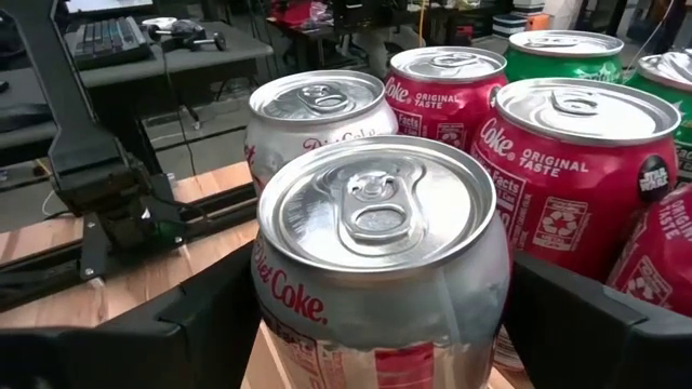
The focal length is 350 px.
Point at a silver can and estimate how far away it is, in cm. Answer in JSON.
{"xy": [381, 259], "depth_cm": 6.9}
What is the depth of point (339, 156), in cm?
9.5
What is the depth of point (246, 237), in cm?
50.3
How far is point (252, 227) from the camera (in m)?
0.523
